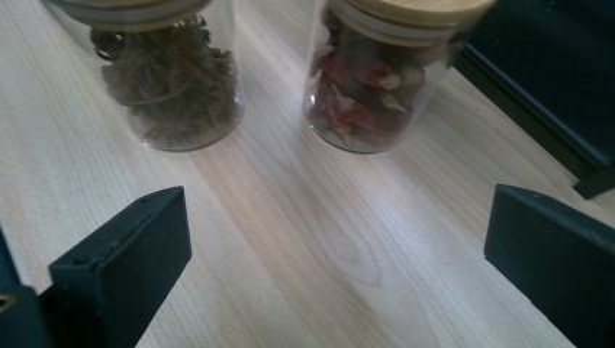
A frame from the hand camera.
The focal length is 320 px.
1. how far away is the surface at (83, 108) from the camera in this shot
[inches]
Looks like 6.5 in.
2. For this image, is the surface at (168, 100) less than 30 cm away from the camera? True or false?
True
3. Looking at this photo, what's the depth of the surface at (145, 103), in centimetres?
About 12.8 cm from the camera.
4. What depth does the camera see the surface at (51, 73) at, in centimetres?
17.4 cm.
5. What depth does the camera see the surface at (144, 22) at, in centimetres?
I'd say 9.5 cm.
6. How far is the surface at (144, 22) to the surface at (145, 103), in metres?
The distance is about 0.040 m.
